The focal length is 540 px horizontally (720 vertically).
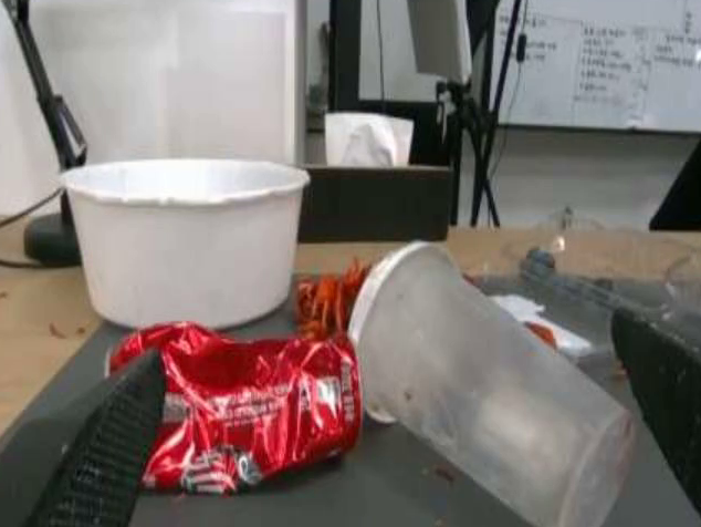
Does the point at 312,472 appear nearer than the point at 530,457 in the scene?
No

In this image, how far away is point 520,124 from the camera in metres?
2.602

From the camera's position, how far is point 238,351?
28.7 centimetres

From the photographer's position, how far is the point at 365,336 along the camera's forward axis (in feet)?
0.987

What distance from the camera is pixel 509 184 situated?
9.222 feet

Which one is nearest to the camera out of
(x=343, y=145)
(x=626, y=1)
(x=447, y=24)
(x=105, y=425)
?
(x=105, y=425)

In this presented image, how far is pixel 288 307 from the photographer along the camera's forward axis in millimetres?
511

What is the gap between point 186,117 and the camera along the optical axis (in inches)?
30.92

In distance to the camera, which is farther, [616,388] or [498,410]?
[616,388]

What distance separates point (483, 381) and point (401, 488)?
2.48 inches

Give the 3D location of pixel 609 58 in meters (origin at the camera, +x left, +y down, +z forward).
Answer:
(-1.206, -0.714, 2.556)

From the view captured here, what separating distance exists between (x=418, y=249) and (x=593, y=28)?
2.579 meters

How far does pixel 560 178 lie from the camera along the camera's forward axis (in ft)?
9.253

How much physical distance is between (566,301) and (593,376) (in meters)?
0.136

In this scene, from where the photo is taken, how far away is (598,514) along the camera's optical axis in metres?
0.249

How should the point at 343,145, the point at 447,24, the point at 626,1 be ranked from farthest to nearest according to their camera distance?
1. the point at 626,1
2. the point at 447,24
3. the point at 343,145

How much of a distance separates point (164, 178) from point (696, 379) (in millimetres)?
570

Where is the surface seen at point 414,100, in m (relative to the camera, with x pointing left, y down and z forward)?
(-0.313, -0.603, 2.712)

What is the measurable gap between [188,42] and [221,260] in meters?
0.399

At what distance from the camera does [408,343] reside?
288 mm

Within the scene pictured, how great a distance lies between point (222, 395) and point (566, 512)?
171mm

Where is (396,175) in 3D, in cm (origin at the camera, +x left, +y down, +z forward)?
(-6.1, -8.8, 73.6)

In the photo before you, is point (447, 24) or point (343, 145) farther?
point (447, 24)
